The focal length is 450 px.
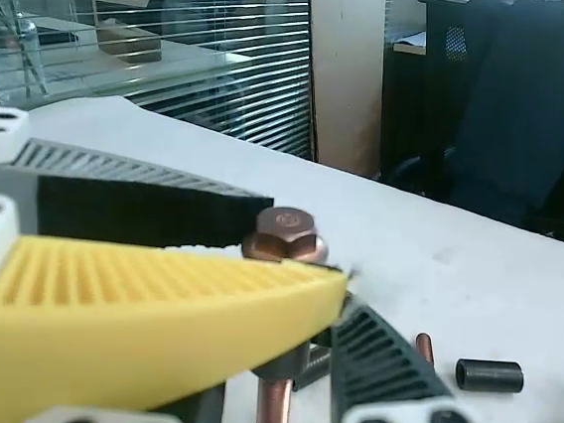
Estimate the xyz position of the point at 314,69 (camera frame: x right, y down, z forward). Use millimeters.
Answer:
(101, -444, 1396)

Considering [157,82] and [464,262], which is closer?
[464,262]

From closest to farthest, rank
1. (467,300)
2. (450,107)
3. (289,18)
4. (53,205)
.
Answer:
1. (53,205)
2. (467,300)
3. (450,107)
4. (289,18)

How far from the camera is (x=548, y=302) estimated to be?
35.5cm

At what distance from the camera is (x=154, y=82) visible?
3.287 feet

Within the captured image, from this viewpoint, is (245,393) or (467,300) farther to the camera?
(467,300)

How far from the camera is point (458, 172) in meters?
0.548

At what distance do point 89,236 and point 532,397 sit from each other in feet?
0.917

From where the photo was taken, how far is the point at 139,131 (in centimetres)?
67.8

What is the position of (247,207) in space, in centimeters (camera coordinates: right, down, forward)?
(-0.9, -0.1, 11.3)

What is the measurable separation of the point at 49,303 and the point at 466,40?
1.866 feet

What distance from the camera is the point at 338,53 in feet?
4.889

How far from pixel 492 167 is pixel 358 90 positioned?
49.97 inches

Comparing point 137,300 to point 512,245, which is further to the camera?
point 512,245

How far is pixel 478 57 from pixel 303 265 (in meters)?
0.510

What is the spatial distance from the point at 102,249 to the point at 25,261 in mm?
13

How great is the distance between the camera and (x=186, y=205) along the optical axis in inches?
4.29

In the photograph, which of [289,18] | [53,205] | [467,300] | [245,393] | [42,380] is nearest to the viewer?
[42,380]

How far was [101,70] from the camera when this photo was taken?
917mm

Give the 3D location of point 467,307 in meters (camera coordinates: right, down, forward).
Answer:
(0.144, 0.075, 0.343)

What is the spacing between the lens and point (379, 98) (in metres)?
1.915

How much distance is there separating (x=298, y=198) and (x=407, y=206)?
122mm

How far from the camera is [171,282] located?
0.079m
